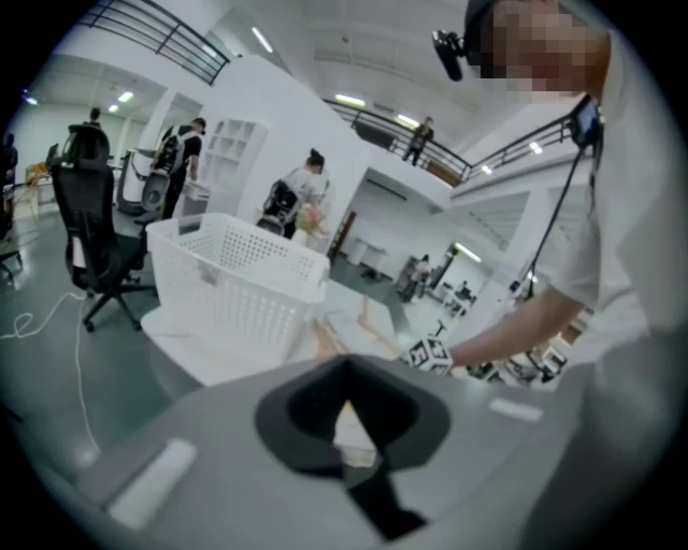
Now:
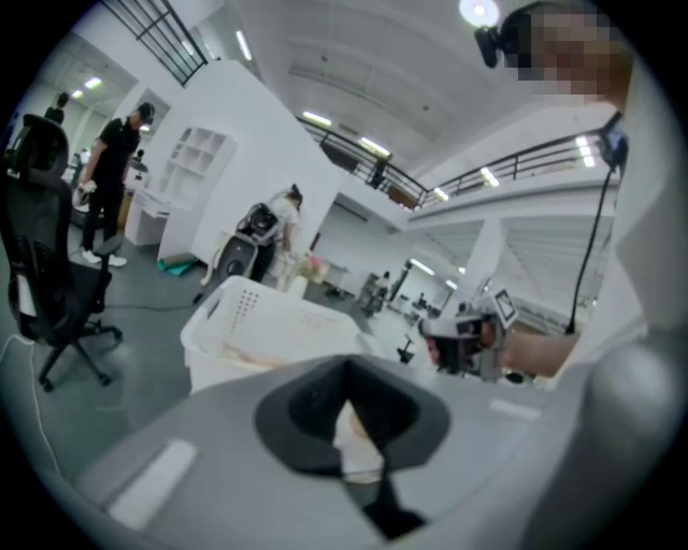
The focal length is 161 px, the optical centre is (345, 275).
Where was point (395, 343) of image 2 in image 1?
[428, 330]
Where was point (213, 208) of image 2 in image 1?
[250, 191]
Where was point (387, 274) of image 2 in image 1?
[426, 257]
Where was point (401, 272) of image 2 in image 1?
[445, 258]
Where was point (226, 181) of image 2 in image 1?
[260, 165]
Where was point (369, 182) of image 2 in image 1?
[406, 158]
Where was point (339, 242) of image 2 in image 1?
[377, 222]
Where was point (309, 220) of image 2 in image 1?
[338, 197]
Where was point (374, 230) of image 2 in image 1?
[415, 210]
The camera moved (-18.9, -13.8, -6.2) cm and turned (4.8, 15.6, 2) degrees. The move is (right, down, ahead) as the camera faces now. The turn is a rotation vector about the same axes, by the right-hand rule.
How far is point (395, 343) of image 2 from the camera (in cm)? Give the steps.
Same point in image 1: (428, 330)
Lens distortion: too large to triangulate
Depth by eye ≈ 307.8 cm
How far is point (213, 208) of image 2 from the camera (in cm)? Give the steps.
Same point in image 1: (250, 191)
Lens distortion: too large to triangulate
Depth by eye ≈ 185.3 cm
